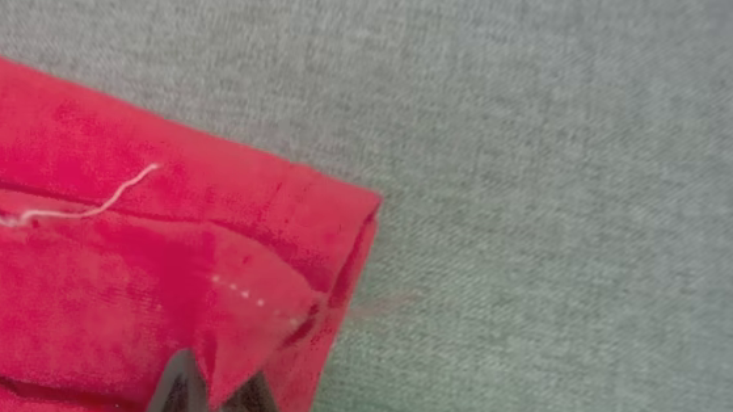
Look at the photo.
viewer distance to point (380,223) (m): 0.133
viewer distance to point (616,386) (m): 0.135
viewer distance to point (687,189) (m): 0.151
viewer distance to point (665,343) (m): 0.140
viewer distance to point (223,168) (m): 0.117
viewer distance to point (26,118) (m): 0.111
